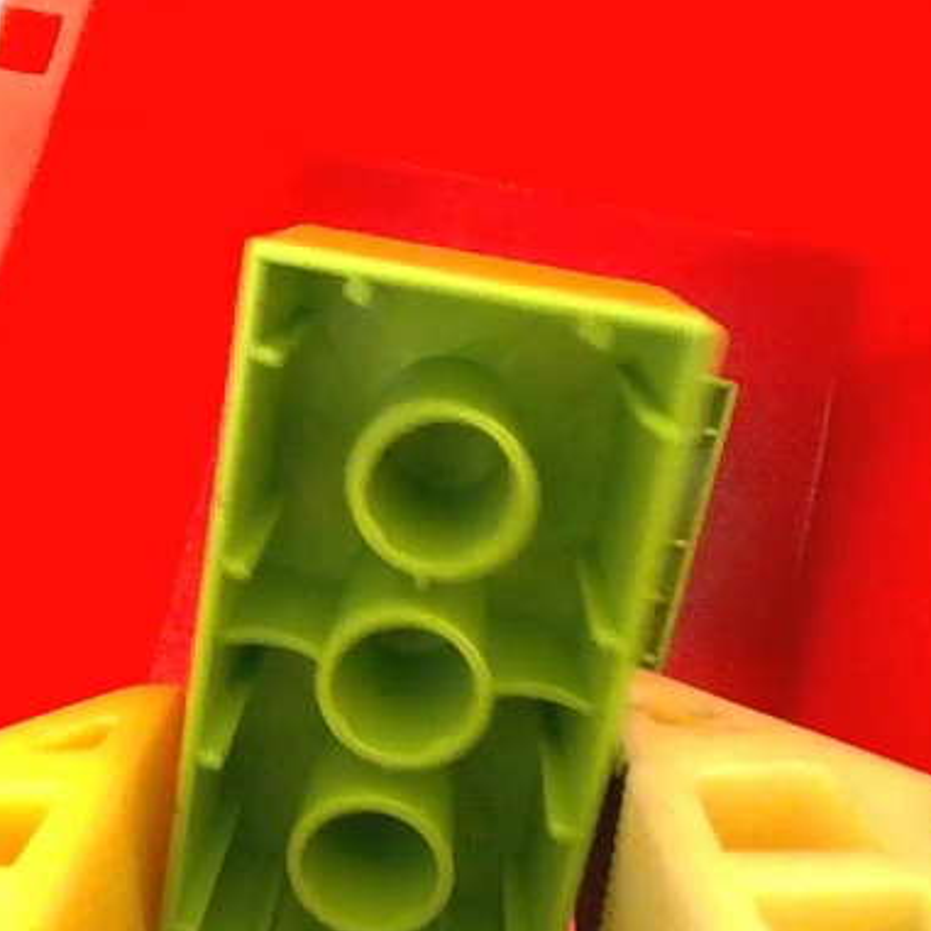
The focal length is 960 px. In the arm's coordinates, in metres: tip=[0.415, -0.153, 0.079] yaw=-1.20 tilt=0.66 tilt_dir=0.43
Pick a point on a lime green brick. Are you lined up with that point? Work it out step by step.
Lime green brick: at (443, 660)
Going straight down, the gripper lands at: (381, 722)
Error right in the picture ≈ 0.006 m
Error up in the picture ≈ 0.008 m
Picture right, in the arm's axes = (cos(yaw), sin(yaw)) = (cos(-1.20), sin(-1.20)) = (0.362, -0.932)
Picture up, in the arm's axes = (-sin(yaw), cos(yaw)) = (0.932, 0.362)
Move = error right × picture right + error up × picture up = 0.006 × (0.362, -0.932) + 0.008 × (0.932, 0.362) = (0.010, -0.003) m
Goal = tip + move = (0.415, -0.153) + (0.010, -0.003) = (0.425, -0.156) m
Distance to move = √(0.010² + (-0.003)²) = 0.010 m
Lined up (within 0.02 m)? 0.010 < 0.02, so yes
